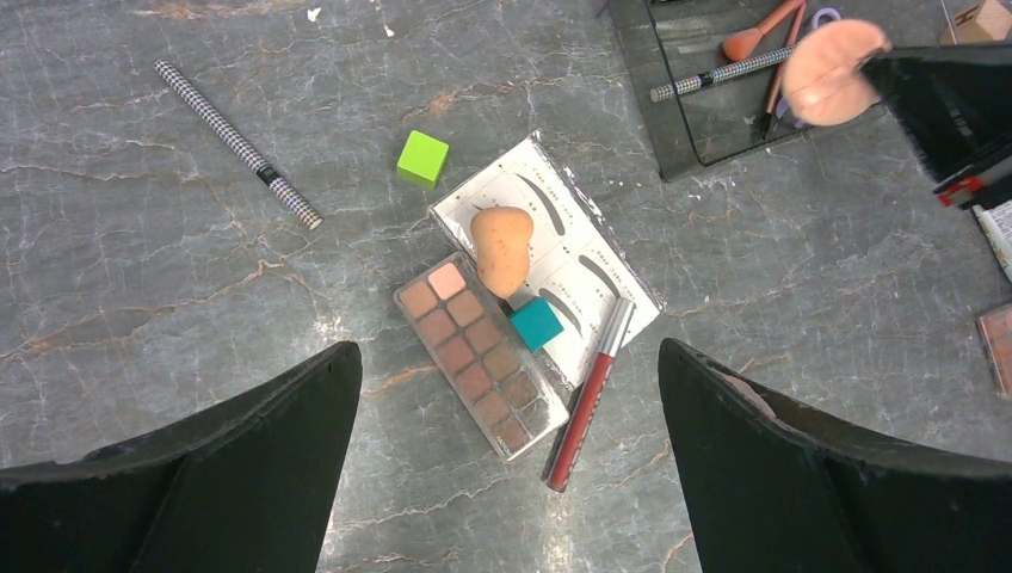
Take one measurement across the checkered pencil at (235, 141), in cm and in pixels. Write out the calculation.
Actual span: about 13.4 cm
Opposite edges: (156, 61), (317, 225)
Span in pixels = sqrt((317 - 156)^2 + (225 - 61)^2) = 230 px
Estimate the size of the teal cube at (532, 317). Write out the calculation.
Actual span: about 2.7 cm
Opposite edges: (524, 304), (548, 340)
Span in pixels = sqrt((548 - 524)^2 + (340 - 304)^2) = 43 px
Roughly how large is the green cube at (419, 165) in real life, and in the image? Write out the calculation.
Actual span: about 2.8 cm
Opposite edges: (413, 181), (431, 138)
Span in pixels = sqrt((431 - 413)^2 + (181 - 138)^2) = 47 px
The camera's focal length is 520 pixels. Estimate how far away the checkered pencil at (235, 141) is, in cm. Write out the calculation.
Depth = focal length * actual span / span in pixels = 520 * 13.4 / 230 = 30.3 cm
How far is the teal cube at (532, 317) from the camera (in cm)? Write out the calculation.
Depth = focal length * actual span / span in pixels = 520 * 2.7 / 43 = 32.7 cm
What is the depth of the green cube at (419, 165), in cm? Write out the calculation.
Depth = focal length * actual span / span in pixels = 520 * 2.8 / 47 = 31.0 cm
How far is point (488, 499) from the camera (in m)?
0.328
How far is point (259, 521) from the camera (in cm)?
8.9
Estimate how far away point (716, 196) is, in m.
0.377
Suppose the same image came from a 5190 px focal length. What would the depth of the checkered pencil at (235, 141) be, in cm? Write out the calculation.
Depth = focal length * actual span / span in pixels = 5190 * 13.4 / 230 = 302.4 cm
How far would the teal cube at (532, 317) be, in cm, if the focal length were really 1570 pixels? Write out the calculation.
Depth = focal length * actual span / span in pixels = 1570 * 2.7 / 43 = 98.6 cm
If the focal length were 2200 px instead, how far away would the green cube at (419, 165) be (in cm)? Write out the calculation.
Depth = focal length * actual span / span in pixels = 2200 * 2.8 / 47 = 131.1 cm
